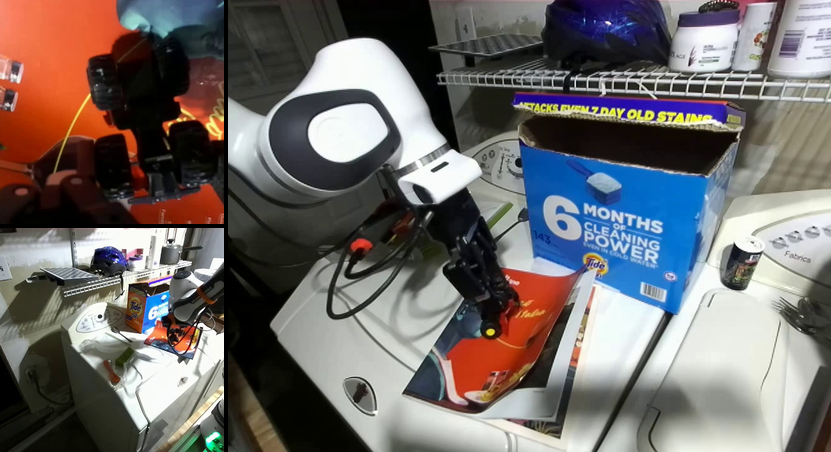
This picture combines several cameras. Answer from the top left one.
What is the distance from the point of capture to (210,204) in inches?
10.33

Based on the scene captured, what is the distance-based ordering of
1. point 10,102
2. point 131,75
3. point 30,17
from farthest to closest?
point 10,102 → point 30,17 → point 131,75

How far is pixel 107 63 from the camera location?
6.95 inches

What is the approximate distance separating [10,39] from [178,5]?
9.9 cm

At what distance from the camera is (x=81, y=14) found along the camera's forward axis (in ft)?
0.65

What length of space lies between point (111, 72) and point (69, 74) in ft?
0.17

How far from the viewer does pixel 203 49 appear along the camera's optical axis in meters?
0.21

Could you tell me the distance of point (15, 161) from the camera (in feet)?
0.74

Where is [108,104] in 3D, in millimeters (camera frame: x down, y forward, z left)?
(-4, 179, 2)

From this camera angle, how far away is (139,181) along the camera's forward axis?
15.9cm

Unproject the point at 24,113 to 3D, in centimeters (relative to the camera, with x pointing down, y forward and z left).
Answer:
(0.1, 22.6, 5.8)

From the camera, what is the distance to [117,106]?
0.586 ft

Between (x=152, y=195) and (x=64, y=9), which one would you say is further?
(x=64, y=9)

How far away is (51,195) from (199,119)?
147mm

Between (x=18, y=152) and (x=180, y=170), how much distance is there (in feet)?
0.38

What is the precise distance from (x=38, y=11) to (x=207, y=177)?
12.8cm

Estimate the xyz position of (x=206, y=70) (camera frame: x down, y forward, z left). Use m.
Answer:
(-0.026, 0.219, -0.057)

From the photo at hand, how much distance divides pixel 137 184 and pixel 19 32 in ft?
0.38

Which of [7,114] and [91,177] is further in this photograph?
[7,114]

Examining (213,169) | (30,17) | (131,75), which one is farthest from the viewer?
(30,17)

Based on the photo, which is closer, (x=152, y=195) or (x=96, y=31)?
(x=152, y=195)

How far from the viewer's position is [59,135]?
0.767ft

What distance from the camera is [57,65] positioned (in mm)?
216
